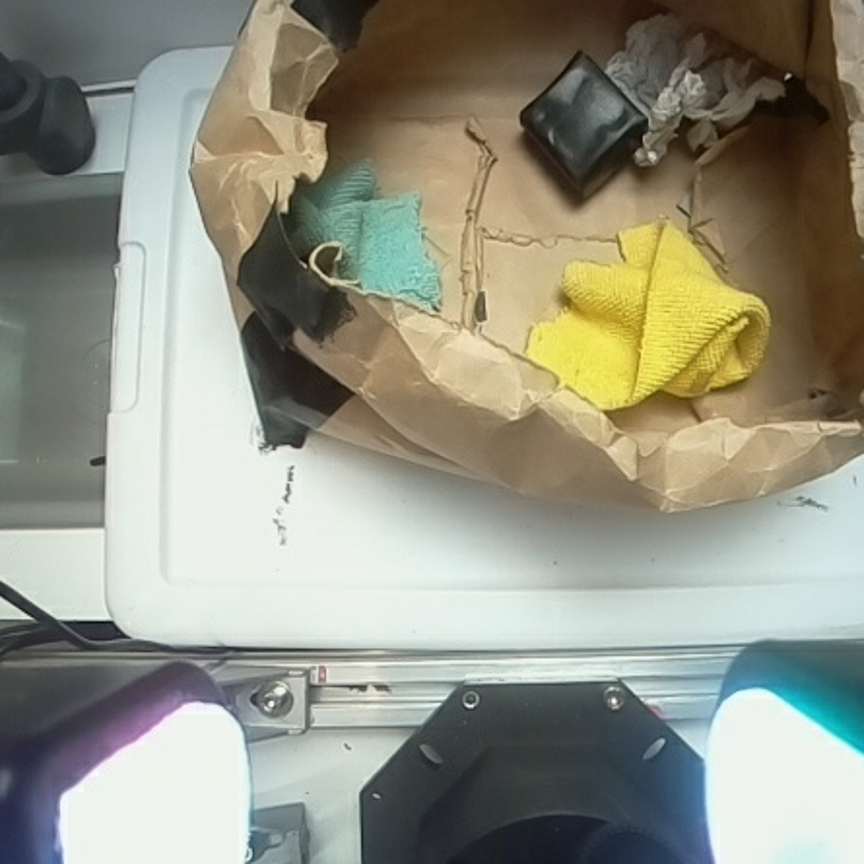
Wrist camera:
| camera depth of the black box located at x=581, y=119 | 10.9 in |
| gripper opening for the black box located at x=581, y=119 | 1.8 in |
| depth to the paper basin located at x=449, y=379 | 7.1 in |
